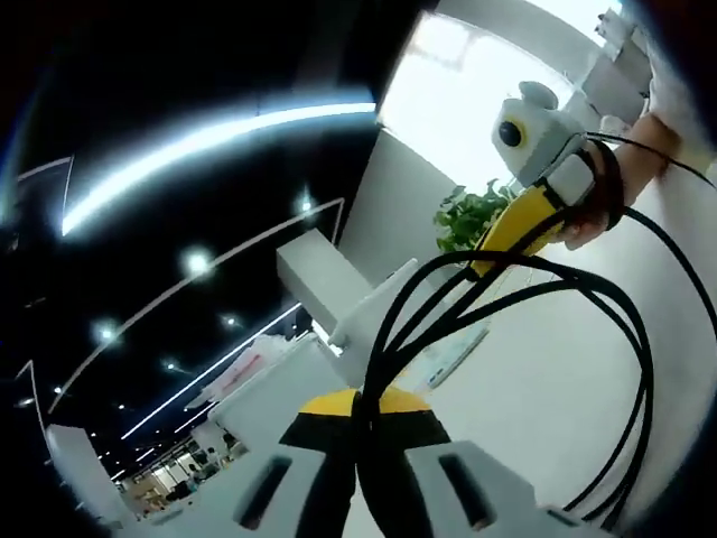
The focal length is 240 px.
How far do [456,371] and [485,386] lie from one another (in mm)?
112

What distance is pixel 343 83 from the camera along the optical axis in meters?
1.964

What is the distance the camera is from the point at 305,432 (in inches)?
2.54

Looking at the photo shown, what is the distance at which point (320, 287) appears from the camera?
3008 mm

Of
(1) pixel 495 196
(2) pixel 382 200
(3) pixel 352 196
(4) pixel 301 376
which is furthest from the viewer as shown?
(3) pixel 352 196

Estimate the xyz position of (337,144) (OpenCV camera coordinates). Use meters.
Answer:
(-0.375, -1.655, 2.702)

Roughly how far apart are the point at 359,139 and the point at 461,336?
3119mm

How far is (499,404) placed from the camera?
0.619ft

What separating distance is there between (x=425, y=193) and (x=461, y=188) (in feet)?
6.662

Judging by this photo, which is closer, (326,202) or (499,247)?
(499,247)

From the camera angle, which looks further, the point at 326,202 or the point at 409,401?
the point at 326,202

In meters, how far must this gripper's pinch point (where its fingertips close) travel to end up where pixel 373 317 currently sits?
0.615

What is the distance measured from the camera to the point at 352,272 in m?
3.255

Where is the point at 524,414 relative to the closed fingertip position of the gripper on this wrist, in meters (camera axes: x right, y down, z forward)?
(0.140, 0.072, 0.019)

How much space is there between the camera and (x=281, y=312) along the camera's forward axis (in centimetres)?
504.5

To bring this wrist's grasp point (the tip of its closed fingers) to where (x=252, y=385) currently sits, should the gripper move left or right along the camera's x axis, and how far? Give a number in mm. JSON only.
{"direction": "left", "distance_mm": 309}

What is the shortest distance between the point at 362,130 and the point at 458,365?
3.149 meters

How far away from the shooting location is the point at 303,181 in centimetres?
283.8

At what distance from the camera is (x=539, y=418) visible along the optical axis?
0.404ft

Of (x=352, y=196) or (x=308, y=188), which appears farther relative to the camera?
(x=352, y=196)

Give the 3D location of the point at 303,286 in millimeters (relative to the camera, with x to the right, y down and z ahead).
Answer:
(-857, 179, 3088)

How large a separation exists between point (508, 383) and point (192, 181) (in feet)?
8.383

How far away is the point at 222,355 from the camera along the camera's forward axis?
4182mm

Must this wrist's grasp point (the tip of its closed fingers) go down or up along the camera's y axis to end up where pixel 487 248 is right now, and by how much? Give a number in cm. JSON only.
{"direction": "up", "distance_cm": 6.1}

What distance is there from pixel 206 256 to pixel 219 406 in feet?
8.667

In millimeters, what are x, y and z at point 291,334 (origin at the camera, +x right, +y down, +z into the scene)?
(-1875, 1535, 5558)

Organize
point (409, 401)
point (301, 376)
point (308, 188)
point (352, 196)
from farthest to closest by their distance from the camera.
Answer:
point (352, 196) → point (308, 188) → point (301, 376) → point (409, 401)
